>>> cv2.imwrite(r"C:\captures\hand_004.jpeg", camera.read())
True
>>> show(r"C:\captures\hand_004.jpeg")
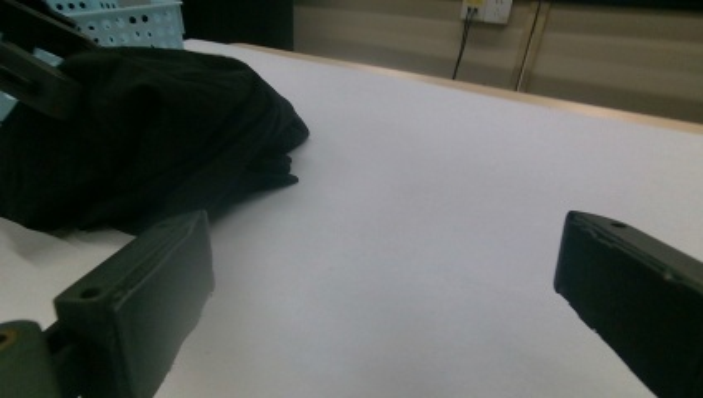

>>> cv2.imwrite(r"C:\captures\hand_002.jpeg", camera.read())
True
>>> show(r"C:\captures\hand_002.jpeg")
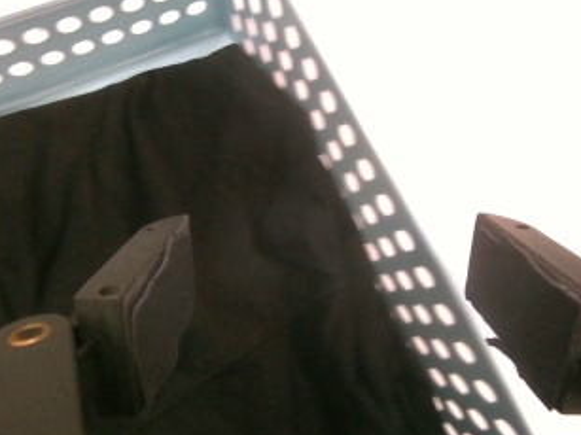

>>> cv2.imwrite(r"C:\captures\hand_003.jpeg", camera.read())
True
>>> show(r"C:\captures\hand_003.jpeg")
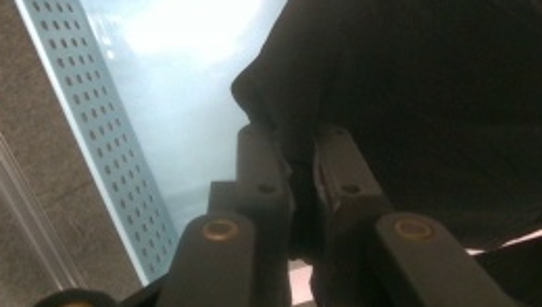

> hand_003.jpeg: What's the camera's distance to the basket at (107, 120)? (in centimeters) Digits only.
37.2
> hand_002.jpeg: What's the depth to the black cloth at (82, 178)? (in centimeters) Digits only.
18.7
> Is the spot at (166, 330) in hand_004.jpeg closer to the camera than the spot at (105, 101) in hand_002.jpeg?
yes
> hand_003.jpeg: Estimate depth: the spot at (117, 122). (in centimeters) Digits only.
38.6
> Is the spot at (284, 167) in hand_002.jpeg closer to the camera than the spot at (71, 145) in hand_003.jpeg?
yes
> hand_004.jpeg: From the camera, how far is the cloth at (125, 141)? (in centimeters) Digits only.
20.1
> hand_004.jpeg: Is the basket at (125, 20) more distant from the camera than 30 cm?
yes
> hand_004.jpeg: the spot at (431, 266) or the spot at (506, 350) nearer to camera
spot at (506, 350)
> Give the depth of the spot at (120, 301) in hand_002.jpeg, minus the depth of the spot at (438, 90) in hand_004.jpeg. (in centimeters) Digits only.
-36.4
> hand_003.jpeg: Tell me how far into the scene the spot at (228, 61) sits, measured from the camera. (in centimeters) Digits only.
39.1
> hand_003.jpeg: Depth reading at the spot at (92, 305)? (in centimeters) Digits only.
5.7
